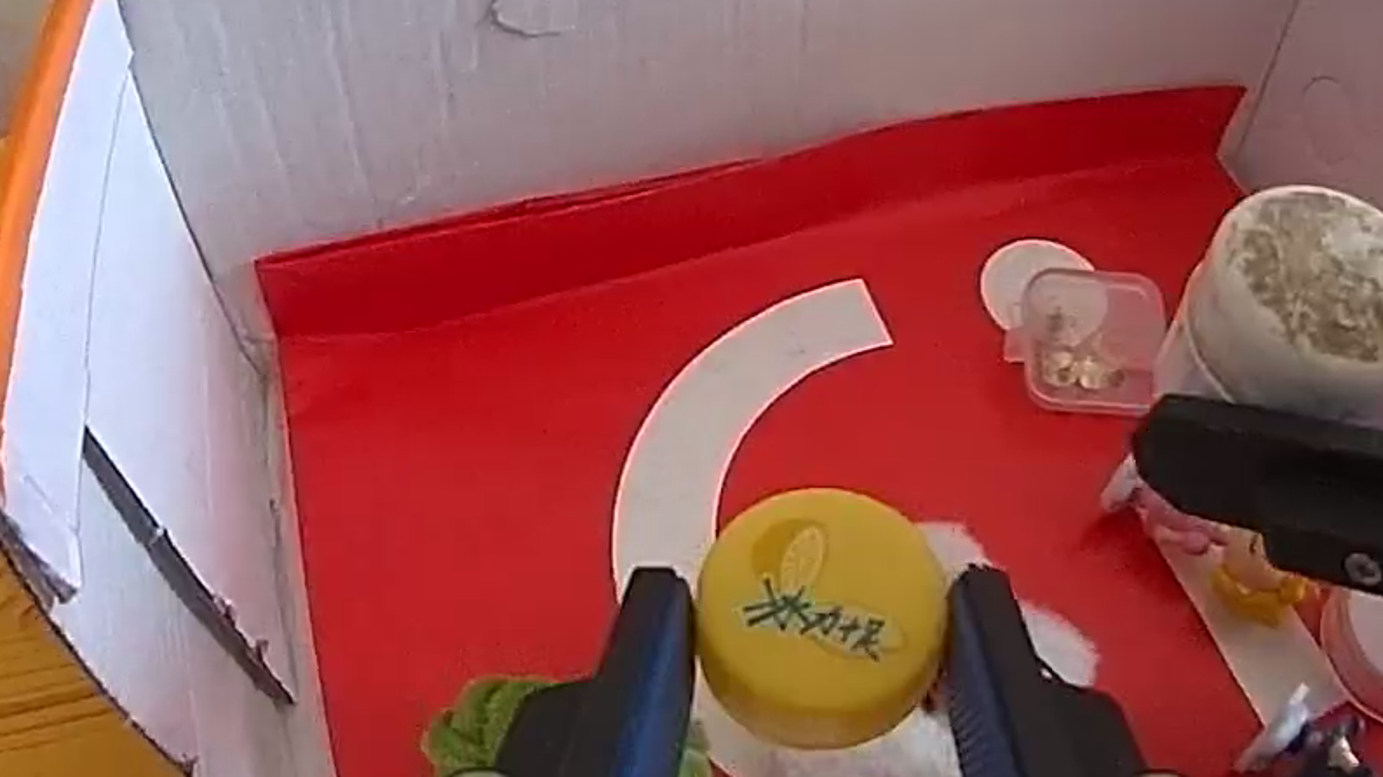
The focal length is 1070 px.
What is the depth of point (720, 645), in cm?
11.3
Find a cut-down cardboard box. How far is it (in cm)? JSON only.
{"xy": [500, 21], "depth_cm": 19.1}
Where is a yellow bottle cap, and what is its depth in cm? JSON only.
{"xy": [819, 596], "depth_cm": 11.7}
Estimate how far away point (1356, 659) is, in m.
0.188
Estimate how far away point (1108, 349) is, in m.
0.236
